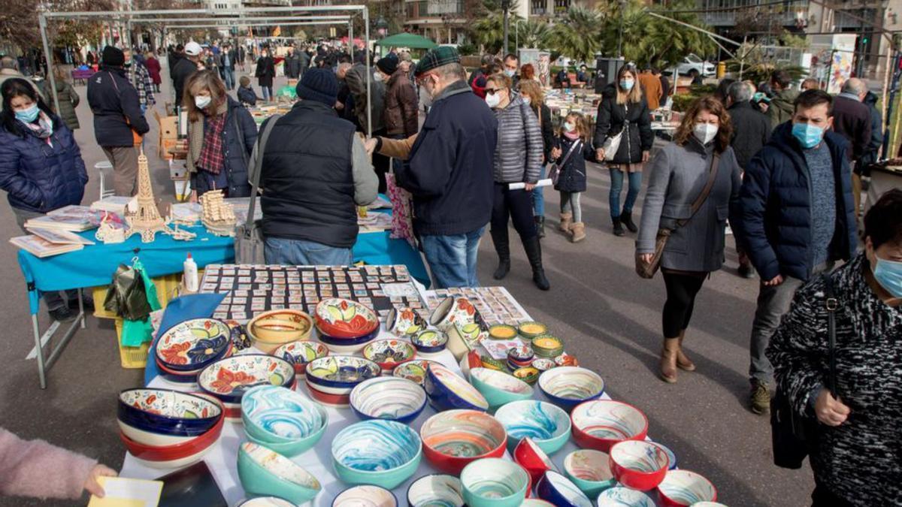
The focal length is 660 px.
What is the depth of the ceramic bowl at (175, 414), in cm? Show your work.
Edges: (117, 406), (218, 418)
Physical span ~ 29.3 cm
Span in pixels = sqrt((218 - 117)**2 + (418 - 406)**2) = 102 px
Distance = focal length * physical span / span in pixels = 660 * 29.3 / 102 = 189.6 cm
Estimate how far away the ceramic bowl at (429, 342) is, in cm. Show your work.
Edges: (410, 341), (447, 341)
Physical span ~ 14.2 cm
Span in pixels = 447 - 410 = 37 px
Distance = focal length * physical span / span in pixels = 660 * 14.2 / 37 = 253.3 cm
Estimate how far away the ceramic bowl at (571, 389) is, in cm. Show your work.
Edges: (537, 384), (605, 384)
Physical span ~ 23.3 cm
Span in pixels = 605 - 537 = 68 px
Distance = focal length * physical span / span in pixels = 660 * 23.3 / 68 = 226.1 cm
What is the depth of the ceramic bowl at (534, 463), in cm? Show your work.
Edges: (518, 441), (544, 474)
Physical span ~ 11.3 cm
Span in pixels = sqrt((544 - 518)**2 + (474 - 441)**2) = 42 px
Distance = focal length * physical span / span in pixels = 660 * 11.3 / 42 = 177.6 cm
